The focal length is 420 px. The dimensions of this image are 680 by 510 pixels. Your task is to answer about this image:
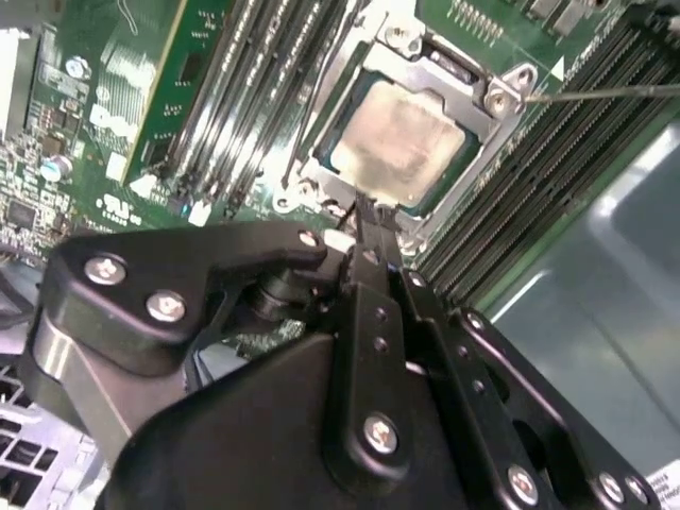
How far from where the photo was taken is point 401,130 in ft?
0.54

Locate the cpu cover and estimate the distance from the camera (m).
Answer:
[491, 94], 0.158 m

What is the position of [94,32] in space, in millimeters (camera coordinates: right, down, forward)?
(-89, -81, 152)

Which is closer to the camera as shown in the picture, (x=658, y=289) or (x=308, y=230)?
(x=308, y=230)

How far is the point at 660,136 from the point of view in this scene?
171 millimetres

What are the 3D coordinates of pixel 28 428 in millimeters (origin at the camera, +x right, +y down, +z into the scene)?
(-157, 89, 211)

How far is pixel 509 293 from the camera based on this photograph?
210 mm

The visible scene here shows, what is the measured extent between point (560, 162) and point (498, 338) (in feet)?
0.33

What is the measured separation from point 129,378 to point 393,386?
0.04m

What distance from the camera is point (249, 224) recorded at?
0.11 m

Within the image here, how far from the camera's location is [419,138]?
16.5 centimetres

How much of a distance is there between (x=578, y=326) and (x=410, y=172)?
92 millimetres

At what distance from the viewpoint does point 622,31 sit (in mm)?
149

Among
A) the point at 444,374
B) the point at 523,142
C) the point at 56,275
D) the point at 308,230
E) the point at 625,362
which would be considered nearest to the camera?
the point at 56,275

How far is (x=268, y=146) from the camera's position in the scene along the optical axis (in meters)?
0.17

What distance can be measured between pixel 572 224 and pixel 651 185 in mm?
34

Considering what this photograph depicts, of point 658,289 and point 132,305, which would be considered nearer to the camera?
point 132,305

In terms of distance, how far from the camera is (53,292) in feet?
0.21
